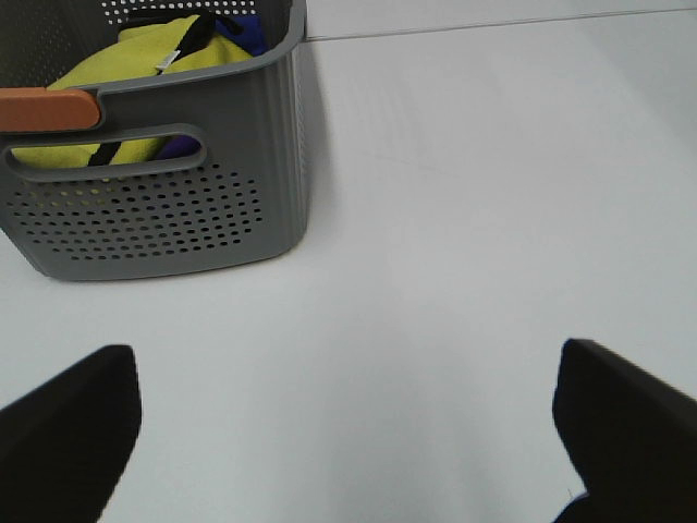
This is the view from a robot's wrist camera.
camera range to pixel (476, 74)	0.599 meters.
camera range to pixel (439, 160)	0.510 meters.
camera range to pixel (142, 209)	0.362 meters.
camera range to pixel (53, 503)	0.089 meters.
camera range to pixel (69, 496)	0.093 meters.
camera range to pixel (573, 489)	0.324 meters.
